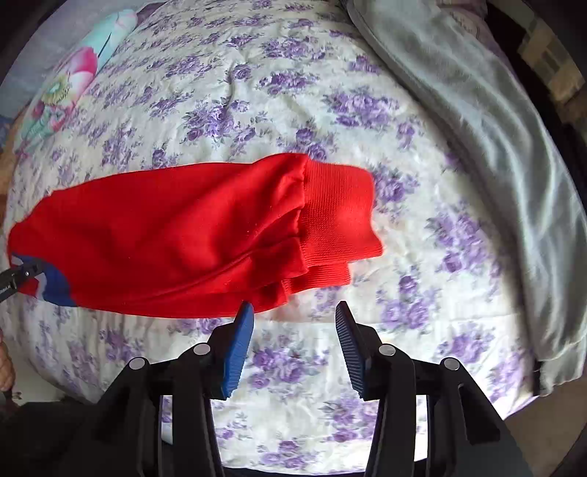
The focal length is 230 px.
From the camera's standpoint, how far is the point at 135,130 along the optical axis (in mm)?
210

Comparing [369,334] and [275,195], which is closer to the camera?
[369,334]

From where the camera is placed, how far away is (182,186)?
0.545 feet

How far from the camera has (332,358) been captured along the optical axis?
0.15 meters

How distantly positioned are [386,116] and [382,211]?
0.364 ft

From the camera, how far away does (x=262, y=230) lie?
157 mm

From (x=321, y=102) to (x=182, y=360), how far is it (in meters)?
0.24

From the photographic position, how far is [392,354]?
2.77 inches

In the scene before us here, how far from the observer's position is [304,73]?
207 millimetres

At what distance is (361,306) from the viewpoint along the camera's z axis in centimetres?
16.0

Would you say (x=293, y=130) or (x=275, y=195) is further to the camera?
(x=293, y=130)

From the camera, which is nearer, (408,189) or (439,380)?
(439,380)

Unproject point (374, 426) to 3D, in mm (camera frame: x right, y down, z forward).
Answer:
(66, 148, 137)

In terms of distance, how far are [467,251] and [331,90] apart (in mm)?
215

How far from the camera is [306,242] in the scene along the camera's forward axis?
6.06 inches

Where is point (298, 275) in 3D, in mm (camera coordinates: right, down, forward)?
(3, 17, 153)

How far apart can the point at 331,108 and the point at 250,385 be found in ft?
0.87

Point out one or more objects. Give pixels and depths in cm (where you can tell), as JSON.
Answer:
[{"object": "pale grey sheet", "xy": [477, 128]}, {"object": "pants", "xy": [165, 239], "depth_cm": 15.5}]
